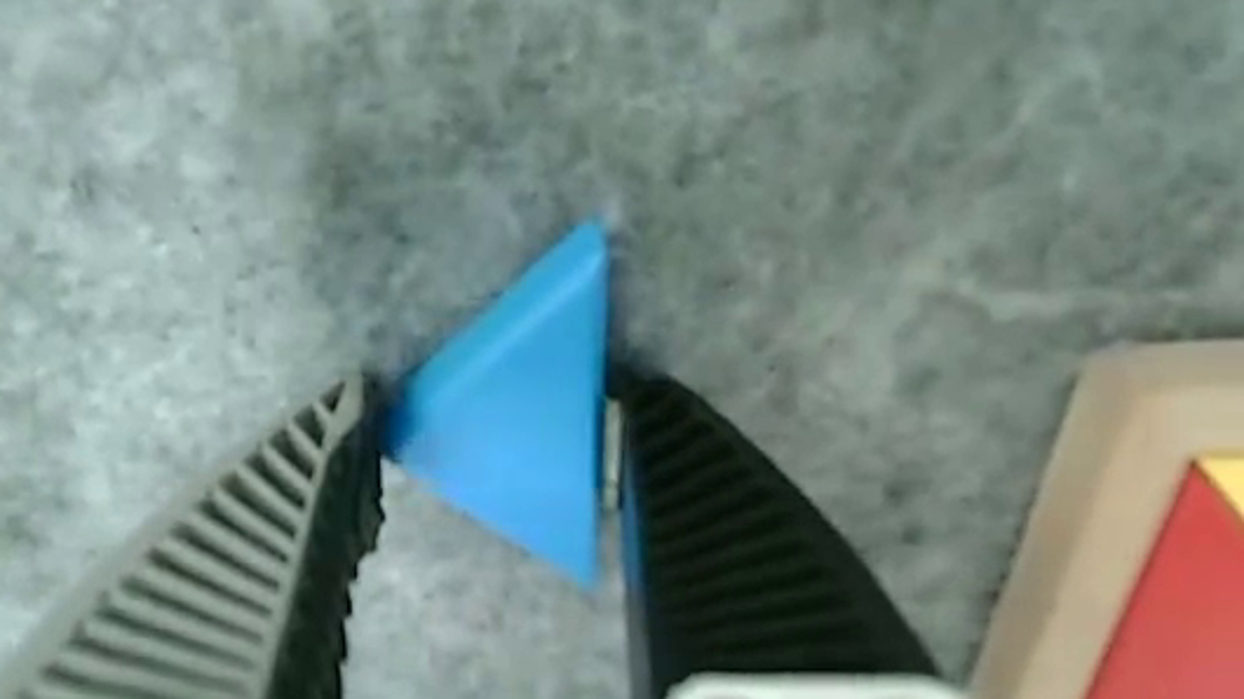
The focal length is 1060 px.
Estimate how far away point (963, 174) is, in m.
0.10
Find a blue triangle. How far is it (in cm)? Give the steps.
Pixel: (498, 414)
Edges: (399, 395), (601, 404)
Size in the image = √((601 − 399)² + (404 − 395)²) = 202 px
Actual size ≈ 2.1 cm
Distance = focal length × actual size ÷ size in the image = 1060 × 2.1 ÷ 202 = 11.0 cm
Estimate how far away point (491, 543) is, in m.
0.13
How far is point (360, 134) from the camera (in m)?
0.10
